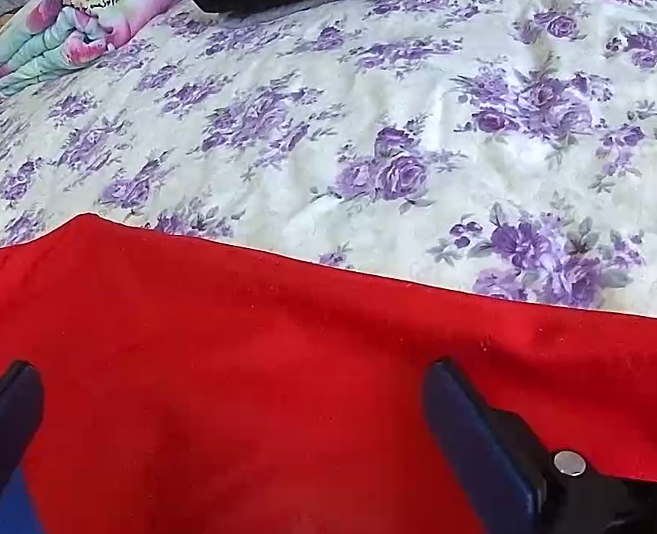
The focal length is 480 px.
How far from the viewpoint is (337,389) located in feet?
0.414

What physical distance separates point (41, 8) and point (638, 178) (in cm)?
64.0

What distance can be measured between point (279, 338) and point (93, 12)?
1.586 feet

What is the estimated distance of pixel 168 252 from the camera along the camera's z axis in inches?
7.41

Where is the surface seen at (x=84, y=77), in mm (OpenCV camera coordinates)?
(-253, -201, 427)

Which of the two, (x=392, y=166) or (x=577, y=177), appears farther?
(x=392, y=166)

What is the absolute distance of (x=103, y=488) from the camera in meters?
0.123

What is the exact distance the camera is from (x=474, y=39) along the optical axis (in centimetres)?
24.5

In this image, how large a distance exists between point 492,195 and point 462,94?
6.9 centimetres

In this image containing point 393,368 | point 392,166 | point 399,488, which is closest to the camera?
point 399,488

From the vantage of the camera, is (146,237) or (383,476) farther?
(146,237)

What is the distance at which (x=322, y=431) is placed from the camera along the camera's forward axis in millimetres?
118

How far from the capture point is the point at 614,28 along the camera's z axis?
0.695 feet

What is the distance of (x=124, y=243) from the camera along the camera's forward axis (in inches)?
7.97

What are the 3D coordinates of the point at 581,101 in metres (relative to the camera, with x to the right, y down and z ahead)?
(0.119, -0.070, 0.186)

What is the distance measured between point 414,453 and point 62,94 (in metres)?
0.480

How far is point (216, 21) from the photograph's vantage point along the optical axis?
17.06 inches

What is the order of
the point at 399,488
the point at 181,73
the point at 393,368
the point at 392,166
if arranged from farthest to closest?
the point at 181,73
the point at 392,166
the point at 393,368
the point at 399,488

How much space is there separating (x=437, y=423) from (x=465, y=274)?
5.6cm

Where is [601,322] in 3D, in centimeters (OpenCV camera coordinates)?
(7.6, 1.6, 11.5)

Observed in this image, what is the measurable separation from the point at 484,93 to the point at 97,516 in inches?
9.02

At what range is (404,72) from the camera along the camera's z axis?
0.234 metres

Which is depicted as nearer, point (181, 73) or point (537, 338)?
point (537, 338)
